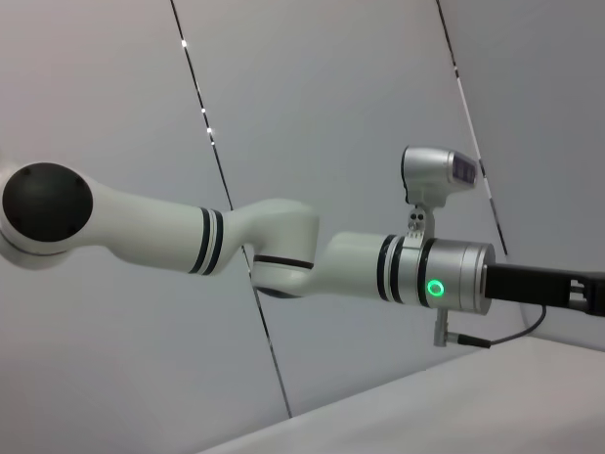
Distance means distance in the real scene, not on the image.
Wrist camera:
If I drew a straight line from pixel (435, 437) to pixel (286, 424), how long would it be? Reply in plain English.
That's roughly 25.8 centimeters.
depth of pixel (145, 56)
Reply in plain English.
Approximately 84.7 centimeters.
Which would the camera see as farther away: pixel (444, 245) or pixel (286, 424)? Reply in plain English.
That would be pixel (286, 424).
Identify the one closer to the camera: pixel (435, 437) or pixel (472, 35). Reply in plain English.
Pixel (435, 437) is closest.
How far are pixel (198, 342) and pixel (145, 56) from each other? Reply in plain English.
Looks like 41.6 centimeters.
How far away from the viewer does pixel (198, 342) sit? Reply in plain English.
Roughly 85.9 centimeters.
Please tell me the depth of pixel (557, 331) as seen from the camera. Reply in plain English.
Depth: 87.6 centimeters.
